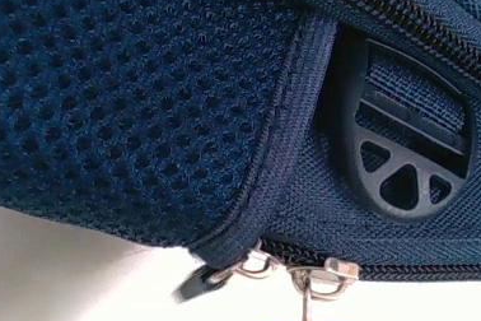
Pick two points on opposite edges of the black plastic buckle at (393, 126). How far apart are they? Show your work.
Real size ~ 2.9 cm
Endpoints: (361, 197), (423, 62)
Apparent size = sqrt((423 - 361)**2 + (197 - 62)**2) = 149 px
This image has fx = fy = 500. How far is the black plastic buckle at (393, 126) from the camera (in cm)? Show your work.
Distance from the camera = focal length * real size / apparent size = 500 * 2.9 / 149 = 9.7 cm
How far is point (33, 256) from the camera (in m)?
0.131
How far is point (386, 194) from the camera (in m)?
0.098
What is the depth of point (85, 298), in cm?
13.6
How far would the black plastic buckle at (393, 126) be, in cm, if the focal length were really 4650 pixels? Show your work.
Distance from the camera = focal length * real size / apparent size = 4650 * 2.9 / 149 = 90.5 cm
